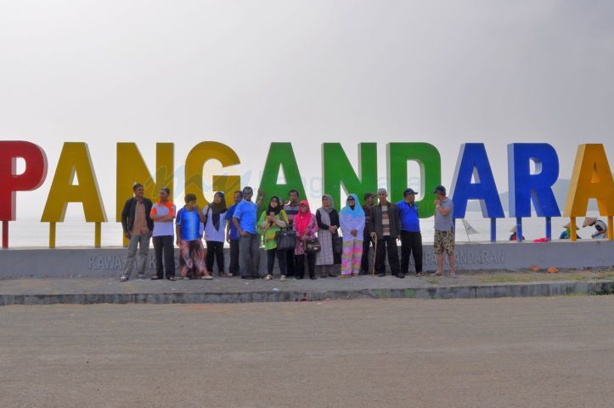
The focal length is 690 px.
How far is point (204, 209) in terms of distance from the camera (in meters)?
12.7

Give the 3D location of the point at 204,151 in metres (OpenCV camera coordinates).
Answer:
(-2.11, -1.07, 13.98)

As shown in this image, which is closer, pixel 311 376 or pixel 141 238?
pixel 311 376

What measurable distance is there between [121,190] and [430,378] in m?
9.63

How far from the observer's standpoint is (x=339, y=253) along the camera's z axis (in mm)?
12928

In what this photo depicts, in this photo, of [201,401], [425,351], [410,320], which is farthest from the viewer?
[410,320]

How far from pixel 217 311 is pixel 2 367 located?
12.7 feet

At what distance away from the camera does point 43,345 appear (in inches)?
269

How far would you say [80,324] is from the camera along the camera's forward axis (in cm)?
825

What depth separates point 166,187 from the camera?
1314 centimetres

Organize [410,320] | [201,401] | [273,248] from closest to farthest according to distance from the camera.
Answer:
[201,401]
[410,320]
[273,248]

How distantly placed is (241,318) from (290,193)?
14.1 feet

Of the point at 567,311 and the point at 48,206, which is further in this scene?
the point at 48,206

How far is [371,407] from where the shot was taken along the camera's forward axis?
4.68m

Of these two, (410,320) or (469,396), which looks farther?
(410,320)

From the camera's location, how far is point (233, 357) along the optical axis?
20.5ft

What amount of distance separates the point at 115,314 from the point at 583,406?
6.25m

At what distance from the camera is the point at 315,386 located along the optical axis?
5.24 m

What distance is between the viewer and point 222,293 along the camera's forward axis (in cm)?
1075

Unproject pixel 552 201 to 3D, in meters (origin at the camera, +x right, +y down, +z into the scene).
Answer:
(5.38, -0.07, 15.19)

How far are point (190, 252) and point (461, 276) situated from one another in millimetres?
5003

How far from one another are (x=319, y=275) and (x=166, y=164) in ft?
12.9

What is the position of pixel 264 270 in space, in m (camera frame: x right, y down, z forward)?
(-0.81, 1.27, 13.13)
